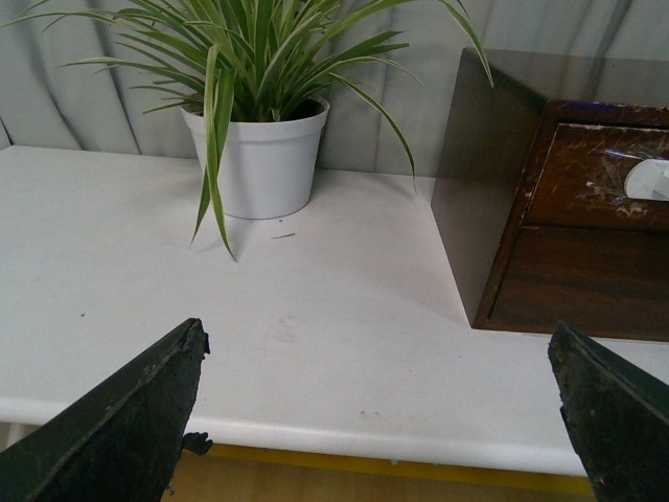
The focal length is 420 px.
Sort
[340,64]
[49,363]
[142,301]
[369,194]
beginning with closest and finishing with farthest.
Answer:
1. [49,363]
2. [142,301]
3. [340,64]
4. [369,194]

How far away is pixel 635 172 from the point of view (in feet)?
0.98

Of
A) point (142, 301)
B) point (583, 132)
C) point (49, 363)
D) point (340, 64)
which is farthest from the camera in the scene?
point (340, 64)

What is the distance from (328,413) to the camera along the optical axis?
0.999 ft

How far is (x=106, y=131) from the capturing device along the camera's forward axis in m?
0.67

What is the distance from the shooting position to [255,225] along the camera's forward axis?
527 mm

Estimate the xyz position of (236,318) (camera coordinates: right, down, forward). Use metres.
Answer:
(-0.090, 0.057, 0.386)

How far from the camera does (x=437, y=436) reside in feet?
0.96

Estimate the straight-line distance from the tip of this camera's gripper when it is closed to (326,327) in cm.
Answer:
28.2

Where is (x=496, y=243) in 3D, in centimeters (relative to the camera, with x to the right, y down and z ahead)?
(13.2, -1.1, 34.0)

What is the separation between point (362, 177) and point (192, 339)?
59.4 centimetres

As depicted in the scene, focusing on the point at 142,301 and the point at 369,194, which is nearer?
the point at 142,301

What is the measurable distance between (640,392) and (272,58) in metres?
0.42

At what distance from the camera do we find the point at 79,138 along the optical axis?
678 millimetres

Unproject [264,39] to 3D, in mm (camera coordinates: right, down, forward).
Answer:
(-71, -223, 424)

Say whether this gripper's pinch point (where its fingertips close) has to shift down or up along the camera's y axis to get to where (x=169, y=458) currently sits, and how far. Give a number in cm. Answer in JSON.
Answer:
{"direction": "down", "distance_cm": 2.3}

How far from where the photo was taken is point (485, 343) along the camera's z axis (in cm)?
36.7

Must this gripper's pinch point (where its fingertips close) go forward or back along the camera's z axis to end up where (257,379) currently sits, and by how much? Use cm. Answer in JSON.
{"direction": "forward", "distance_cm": 22.6}

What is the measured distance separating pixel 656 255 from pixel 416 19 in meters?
0.39

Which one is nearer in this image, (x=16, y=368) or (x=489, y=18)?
(x=16, y=368)

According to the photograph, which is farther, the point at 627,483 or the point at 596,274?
the point at 596,274

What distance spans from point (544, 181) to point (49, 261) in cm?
48.7

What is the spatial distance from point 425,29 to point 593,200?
34.4 cm

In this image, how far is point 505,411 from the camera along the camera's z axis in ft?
1.02

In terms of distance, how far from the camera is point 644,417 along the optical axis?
0.07 metres

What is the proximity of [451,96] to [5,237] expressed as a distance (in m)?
0.59

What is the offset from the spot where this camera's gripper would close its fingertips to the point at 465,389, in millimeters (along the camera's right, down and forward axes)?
(93, 85, 224)
